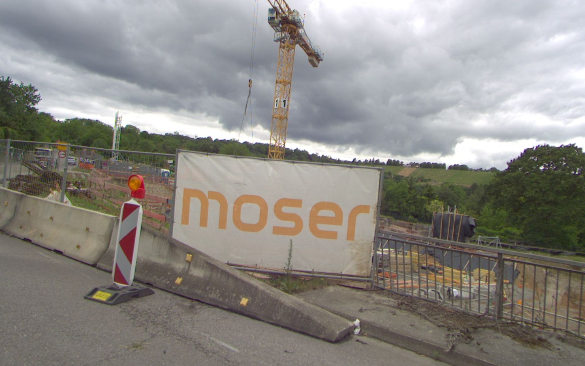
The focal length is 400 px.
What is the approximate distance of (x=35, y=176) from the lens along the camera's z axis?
24282 millimetres

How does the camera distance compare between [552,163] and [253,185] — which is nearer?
[253,185]

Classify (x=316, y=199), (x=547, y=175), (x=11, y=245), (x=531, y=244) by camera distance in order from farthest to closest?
1. (x=531, y=244)
2. (x=547, y=175)
3. (x=11, y=245)
4. (x=316, y=199)

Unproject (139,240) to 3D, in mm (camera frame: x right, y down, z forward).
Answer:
(-1981, 715, 5158)

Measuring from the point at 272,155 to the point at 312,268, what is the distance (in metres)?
52.9

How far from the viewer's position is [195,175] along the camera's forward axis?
21.8 feet

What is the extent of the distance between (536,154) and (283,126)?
2062 inches

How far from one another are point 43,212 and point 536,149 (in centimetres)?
8764

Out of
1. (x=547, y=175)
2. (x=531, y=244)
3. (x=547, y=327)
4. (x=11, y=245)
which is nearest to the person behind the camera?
(x=11, y=245)

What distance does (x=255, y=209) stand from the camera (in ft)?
21.5

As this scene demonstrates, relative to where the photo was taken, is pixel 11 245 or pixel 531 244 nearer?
pixel 11 245

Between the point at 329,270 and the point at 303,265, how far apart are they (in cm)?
46

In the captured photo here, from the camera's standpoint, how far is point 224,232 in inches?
260

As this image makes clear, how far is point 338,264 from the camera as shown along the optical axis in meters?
6.63

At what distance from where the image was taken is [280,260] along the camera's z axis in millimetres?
6587

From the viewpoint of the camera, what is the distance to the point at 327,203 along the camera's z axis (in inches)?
258

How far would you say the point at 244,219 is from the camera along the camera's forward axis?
6.57m

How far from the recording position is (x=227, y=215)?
259 inches

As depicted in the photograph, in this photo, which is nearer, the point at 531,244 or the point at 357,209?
the point at 357,209

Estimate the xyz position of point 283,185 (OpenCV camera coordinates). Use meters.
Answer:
(-0.15, 0.03, 6.58)

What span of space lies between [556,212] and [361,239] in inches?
3122

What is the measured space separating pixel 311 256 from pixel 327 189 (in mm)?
1094

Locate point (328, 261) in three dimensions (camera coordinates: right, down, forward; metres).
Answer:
(0.59, 1.26, 6.63)
